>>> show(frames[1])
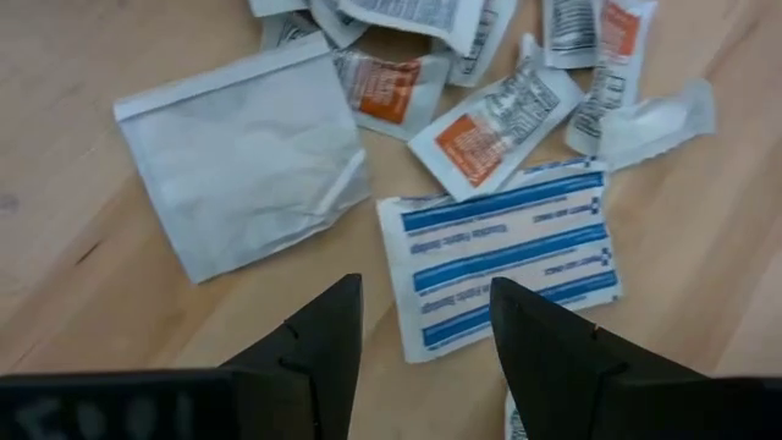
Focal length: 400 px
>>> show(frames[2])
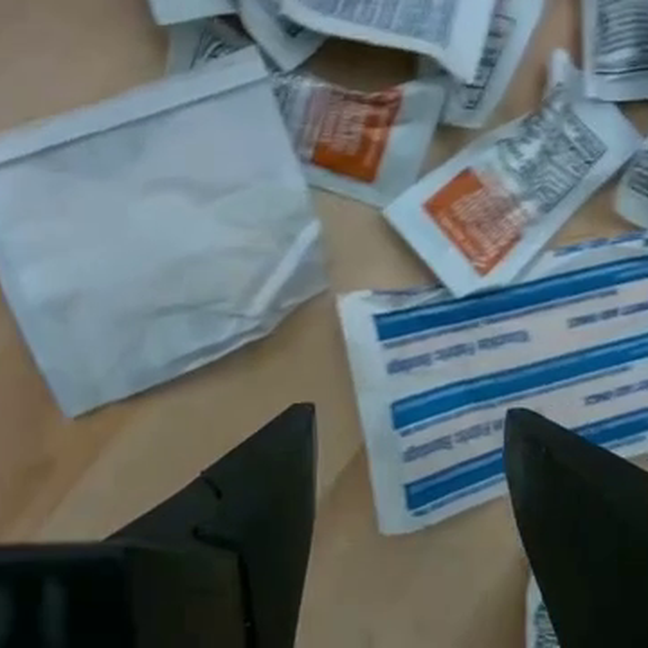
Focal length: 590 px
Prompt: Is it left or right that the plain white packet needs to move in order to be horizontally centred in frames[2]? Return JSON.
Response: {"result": "right"}

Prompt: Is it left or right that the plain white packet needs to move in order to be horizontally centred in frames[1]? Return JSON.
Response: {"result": "right"}

